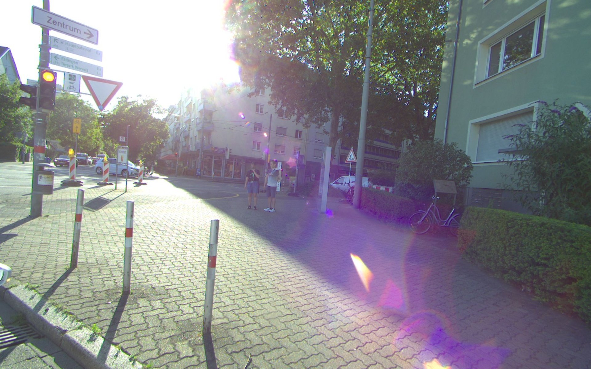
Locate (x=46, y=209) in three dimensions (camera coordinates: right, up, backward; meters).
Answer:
(-6.43, -0.42, -7.81)

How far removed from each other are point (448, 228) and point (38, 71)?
10638 millimetres

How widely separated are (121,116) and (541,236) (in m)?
45.7

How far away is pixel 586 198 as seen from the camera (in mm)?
4638

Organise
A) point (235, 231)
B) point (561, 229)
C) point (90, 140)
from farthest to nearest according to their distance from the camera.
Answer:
point (90, 140) > point (235, 231) > point (561, 229)

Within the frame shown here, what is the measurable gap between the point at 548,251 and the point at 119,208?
9.52m

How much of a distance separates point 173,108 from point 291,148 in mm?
39248

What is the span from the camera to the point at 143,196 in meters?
11.9

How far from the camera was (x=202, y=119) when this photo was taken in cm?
3975

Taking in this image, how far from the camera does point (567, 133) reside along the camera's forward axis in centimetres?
503

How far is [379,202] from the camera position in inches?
426

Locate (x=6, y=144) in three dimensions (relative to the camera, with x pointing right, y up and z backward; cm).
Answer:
(-3183, 509, -3335)

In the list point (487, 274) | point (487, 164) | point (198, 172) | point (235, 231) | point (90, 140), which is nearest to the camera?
point (487, 274)

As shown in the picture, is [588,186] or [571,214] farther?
[588,186]

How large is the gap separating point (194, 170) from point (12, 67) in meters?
43.0

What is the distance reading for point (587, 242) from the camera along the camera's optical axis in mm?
3374

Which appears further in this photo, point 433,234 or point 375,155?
point 375,155

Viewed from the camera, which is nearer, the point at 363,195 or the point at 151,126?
the point at 363,195

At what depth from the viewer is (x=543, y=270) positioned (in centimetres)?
392

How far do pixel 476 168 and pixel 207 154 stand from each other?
37044 mm

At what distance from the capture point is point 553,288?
12.4 ft

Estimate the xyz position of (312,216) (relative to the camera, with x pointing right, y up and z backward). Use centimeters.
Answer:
(54, -78, -1054)

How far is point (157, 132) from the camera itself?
40.1 meters
